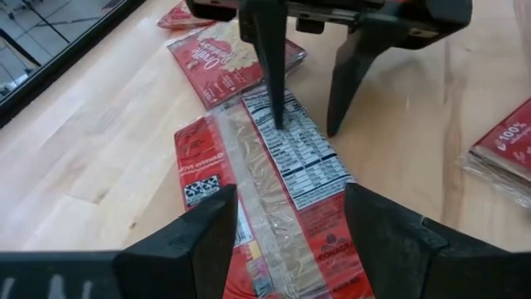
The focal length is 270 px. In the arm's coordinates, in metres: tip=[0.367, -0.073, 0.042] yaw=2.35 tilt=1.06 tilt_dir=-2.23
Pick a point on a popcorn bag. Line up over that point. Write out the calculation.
Popcorn bag: at (295, 262)
Spot straight below the gripper: (305, 237)
Error right in the picture ≈ -0.006 m
Error up in the picture ≈ -0.011 m
Picture right, in the arm's axes = (cos(yaw), sin(yaw)) = (cos(2.35), sin(2.35)) = (-0.703, 0.711)
Picture up, in the arm's axes = (-sin(yaw), cos(yaw)) = (-0.711, -0.703)
Move = error right × picture right + error up × picture up = -0.006 × (-0.703, 0.711) + (-0.011) × (-0.711, -0.703) = (0.012, 0.003) m
Goal = tip + move = (0.367, -0.073) + (0.012, 0.003) = (0.379, -0.070) m
Distance to move = √(0.012² + 0.003²) = 0.012 m
Lined up to begin with (within 0.02 m)? 0.012 < 0.02, so yes
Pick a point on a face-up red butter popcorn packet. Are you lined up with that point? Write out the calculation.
Face-up red butter popcorn packet: at (177, 20)
Spot straight below the gripper: (305, 237)
Error right in the picture ≈ -0.146 m
Error up in the picture ≈ 0.316 m
Picture right, in the arm's axes = (cos(yaw), sin(yaw)) = (cos(2.35), sin(2.35)) = (-0.703, 0.711)
Picture up, in the arm's axes = (-sin(yaw), cos(yaw)) = (-0.711, -0.703)
Move = error right × picture right + error up × picture up = -0.146 × (-0.703, 0.711) + 0.316 × (-0.711, -0.703) = (-0.122, -0.326) m
Goal = tip + move = (0.367, -0.073) + (-0.122, -0.326) = (0.245, -0.399) m
Distance to move = √((-0.122)² + (-0.326)²) = 0.348 m
Lined up (within 0.02 m)? 0.348 ≥ 0.02, so no
